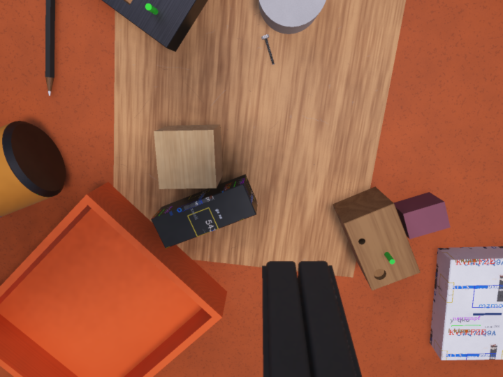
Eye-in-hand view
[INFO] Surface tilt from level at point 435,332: 90 degrees
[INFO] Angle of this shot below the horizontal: 75 degrees
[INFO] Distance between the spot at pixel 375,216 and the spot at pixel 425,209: 5.8 cm
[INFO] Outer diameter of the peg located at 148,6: 0.5 cm
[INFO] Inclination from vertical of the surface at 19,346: 0 degrees
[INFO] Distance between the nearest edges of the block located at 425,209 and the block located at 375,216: 0.6 cm
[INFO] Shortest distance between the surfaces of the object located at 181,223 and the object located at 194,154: 0.7 cm
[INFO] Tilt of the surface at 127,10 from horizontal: 0 degrees
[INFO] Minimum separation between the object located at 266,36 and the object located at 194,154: 7.4 cm
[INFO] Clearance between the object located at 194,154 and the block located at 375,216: 11.5 cm
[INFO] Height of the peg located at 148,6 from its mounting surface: 1.8 cm
